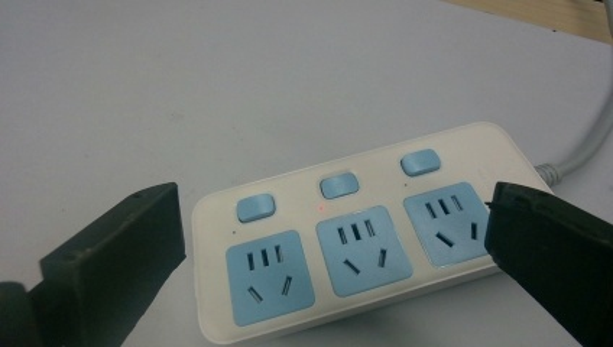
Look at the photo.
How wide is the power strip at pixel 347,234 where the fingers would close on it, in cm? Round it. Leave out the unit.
7
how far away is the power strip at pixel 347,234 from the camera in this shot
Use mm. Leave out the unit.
140
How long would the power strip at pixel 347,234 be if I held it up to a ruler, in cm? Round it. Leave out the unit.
16
